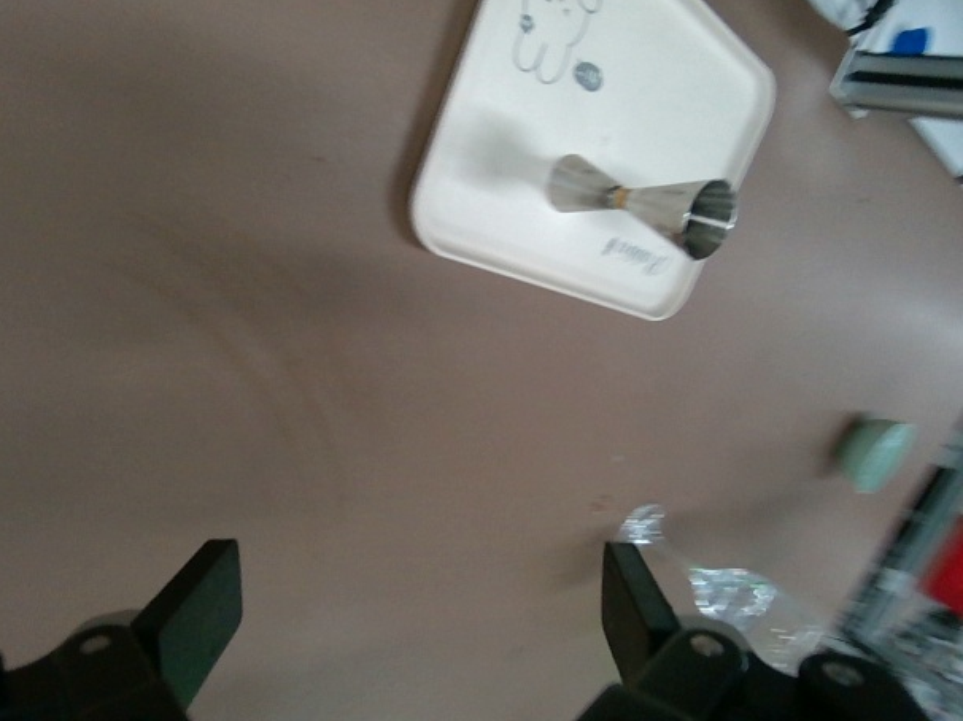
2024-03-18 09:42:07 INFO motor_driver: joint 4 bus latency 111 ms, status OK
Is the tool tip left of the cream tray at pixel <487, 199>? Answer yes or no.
yes
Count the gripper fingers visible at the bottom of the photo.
Two fingers
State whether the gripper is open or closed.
The gripper is open.
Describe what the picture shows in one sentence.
A robot gripper is over a brownish surface with a metal jigger on a white tray, a small pale green object, some clear crinkled plastic and metal framing at the right edge.
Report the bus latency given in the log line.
111 ms
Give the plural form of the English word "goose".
The plural of "goose" is "geese".
